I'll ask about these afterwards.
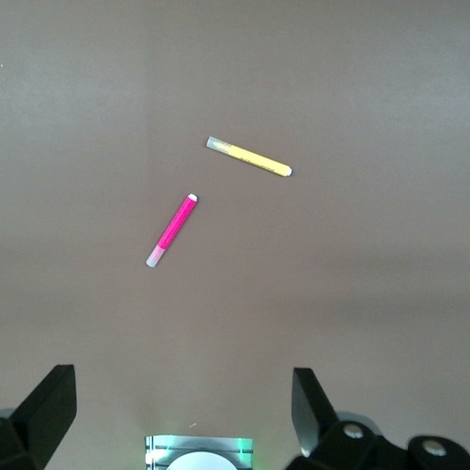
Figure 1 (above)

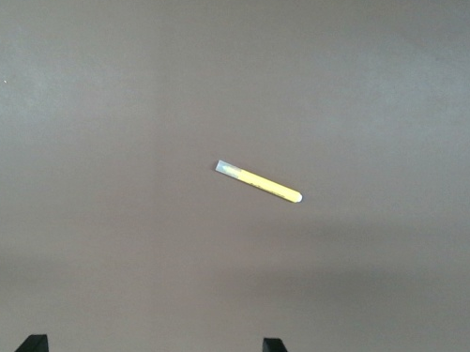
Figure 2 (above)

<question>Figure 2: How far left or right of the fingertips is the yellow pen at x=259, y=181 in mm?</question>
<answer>Right 123mm</answer>
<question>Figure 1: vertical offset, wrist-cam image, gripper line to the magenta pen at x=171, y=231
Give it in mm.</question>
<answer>Up 20mm</answer>
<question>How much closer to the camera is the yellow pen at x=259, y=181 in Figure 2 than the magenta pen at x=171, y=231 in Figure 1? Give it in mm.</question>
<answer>78mm</answer>
